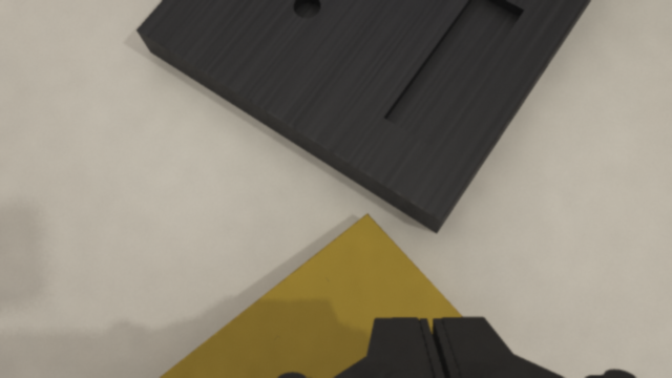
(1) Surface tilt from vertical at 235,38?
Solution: About 90°
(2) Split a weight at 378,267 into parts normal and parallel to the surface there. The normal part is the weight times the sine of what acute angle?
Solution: About 81°
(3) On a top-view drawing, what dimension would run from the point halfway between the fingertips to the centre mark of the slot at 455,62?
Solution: About 7.8 centimeters
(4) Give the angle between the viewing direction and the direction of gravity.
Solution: About 19°
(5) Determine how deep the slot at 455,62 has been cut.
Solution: About 0.4 centimeters
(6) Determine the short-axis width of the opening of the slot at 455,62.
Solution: About 1.4 centimeters
